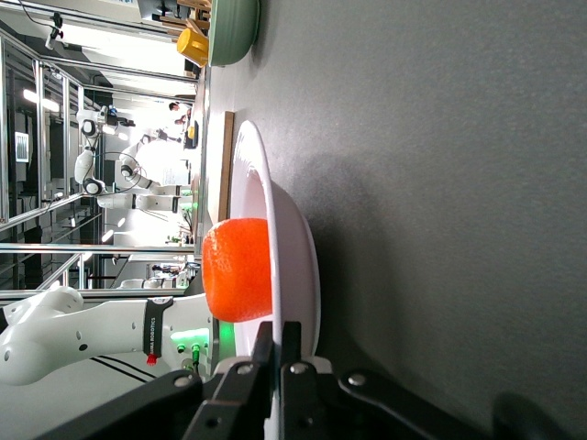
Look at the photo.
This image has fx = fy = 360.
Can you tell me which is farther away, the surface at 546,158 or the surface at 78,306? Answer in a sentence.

From the camera's viewpoint, the farther of the surface at 546,158 and the surface at 78,306 is the surface at 78,306.

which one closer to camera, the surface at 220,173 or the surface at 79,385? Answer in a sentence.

Of the surface at 220,173 and the surface at 79,385, the one in front from the camera's view is the surface at 220,173.

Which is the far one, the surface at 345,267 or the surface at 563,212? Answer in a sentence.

Seen from the camera, of the surface at 345,267 and the surface at 563,212 the further one is the surface at 345,267.

